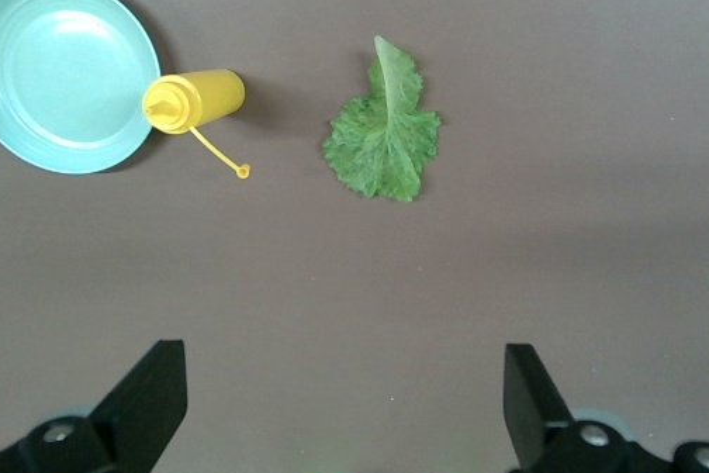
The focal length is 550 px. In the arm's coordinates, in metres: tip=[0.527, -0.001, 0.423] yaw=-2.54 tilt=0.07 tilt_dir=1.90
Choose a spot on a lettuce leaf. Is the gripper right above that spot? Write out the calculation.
Lettuce leaf: pixel (380, 145)
Going straight down, the gripper lands at: (379, 143)
Error right in the image ≈ 0.001 m
Error up in the image ≈ -0.003 m
Image right, in the arm's axes = (cos(yaw), sin(yaw)) = (cos(-2.54), sin(-2.54)) = (-0.824, -0.566)
Image up, in the arm's axes = (-sin(yaw), cos(yaw)) = (0.566, -0.824)
Move = error right × image right + error up × image up = 0.001 × (-0.824, -0.566) + (-0.003) × (0.566, -0.824) = (-0.003, 0.002) m
Target = tip + move = (0.527, -0.001) + (-0.003, 0.002) = (0.524, 0.001) m
Length of the move = √((-0.003)² + 0.002²) = 0.004 m
Lined up (within 0.02 m)? 0.004 < 0.02, so yes
